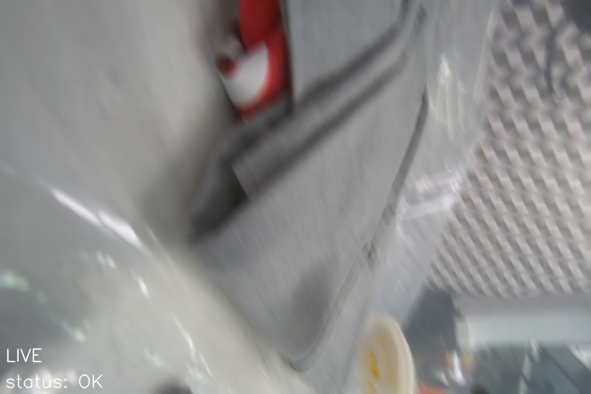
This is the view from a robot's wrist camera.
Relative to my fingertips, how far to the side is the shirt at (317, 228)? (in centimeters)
0.7 centimeters right
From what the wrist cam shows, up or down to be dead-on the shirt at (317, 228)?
Up
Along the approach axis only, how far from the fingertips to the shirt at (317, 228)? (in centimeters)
Roughly 2.9 centimeters
